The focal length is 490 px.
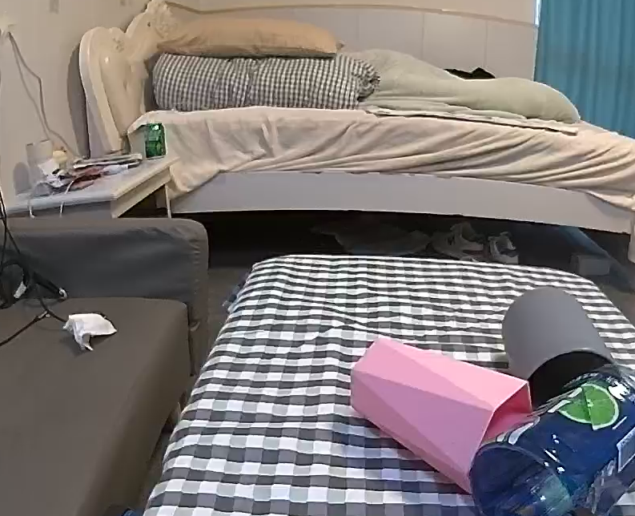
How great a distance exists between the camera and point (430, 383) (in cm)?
24.8

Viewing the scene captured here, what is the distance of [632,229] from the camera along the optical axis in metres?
1.593

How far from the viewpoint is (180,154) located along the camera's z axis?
5.435 ft

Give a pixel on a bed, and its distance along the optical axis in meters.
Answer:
(407, 143), 1.628 meters

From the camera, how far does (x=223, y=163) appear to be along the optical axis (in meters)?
1.673

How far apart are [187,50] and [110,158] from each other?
25.94 inches

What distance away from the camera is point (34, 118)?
1.320m

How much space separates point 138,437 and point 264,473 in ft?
1.650

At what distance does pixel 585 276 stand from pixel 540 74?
173.6 cm

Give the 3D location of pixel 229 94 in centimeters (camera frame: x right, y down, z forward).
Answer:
(-32.7, -62.2, 175.9)

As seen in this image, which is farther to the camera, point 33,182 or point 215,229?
point 215,229

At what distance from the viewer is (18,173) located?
1.262 m

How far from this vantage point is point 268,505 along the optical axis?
0.235 metres

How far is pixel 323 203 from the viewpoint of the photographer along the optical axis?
1680 mm

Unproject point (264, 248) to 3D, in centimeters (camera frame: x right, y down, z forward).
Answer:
(-20.8, -3.9, 194.4)

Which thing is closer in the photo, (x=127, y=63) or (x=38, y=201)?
(x=38, y=201)

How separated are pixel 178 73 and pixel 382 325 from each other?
5.511ft

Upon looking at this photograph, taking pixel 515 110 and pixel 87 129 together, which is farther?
pixel 515 110
